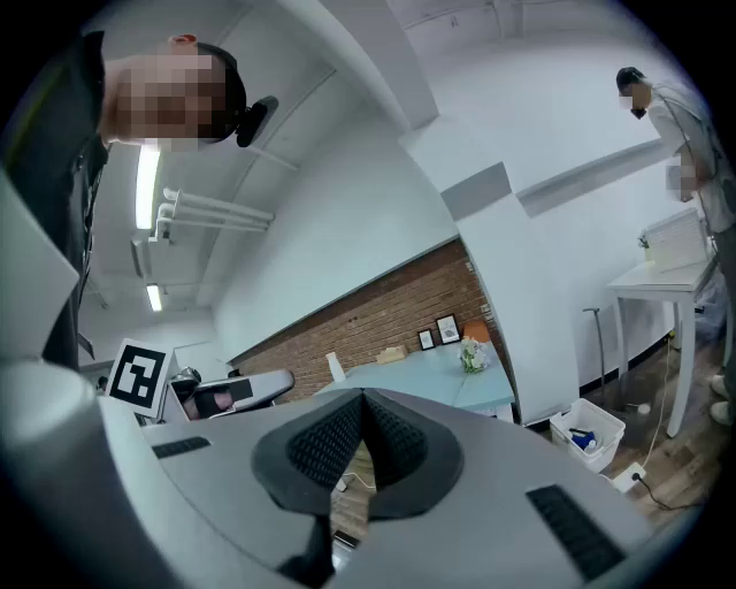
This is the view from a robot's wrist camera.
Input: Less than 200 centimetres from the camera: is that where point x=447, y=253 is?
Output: yep
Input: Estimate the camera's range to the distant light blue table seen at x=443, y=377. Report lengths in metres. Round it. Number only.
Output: 0.72
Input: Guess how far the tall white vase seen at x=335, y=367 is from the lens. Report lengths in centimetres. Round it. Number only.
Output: 134
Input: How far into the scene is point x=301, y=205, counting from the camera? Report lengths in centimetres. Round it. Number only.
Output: 172
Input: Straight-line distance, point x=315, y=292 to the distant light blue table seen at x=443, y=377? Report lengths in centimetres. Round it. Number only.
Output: 137
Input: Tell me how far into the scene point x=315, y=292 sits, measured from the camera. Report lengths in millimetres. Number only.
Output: 1699
